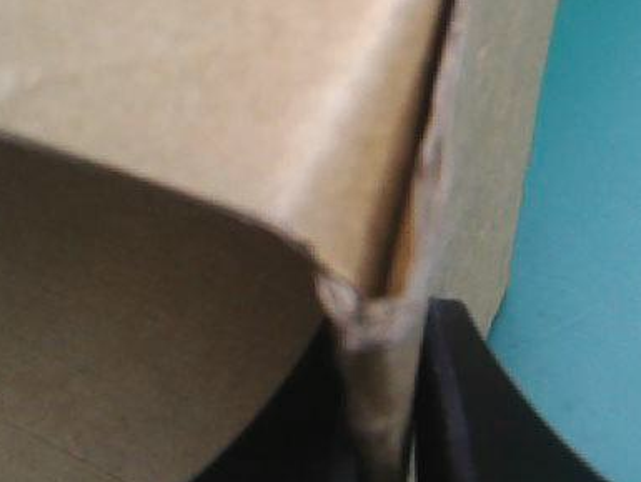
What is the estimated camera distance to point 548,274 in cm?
26.1

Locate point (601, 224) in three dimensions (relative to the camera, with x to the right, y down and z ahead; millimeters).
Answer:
(91, -5, 262)

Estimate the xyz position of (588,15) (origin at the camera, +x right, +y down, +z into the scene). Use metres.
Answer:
(0.097, -0.081, 0.285)

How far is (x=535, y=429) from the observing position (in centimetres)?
8.7

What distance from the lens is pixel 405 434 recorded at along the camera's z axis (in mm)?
101

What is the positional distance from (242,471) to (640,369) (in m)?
0.20

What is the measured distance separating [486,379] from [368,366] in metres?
0.02

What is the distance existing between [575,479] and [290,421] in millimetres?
29

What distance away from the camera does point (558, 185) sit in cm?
26.8

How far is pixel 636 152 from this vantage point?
0.27m

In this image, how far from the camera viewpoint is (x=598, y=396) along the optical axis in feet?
0.81

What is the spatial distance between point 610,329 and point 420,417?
0.539 ft

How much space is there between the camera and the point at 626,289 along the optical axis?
0.833 feet

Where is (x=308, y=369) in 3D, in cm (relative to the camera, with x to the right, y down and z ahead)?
(-0.1, 1.5, 9.9)

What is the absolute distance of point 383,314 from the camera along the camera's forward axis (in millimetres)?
84

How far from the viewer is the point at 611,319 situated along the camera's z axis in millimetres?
253

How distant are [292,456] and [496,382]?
2.7cm

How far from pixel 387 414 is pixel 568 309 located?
0.18 meters
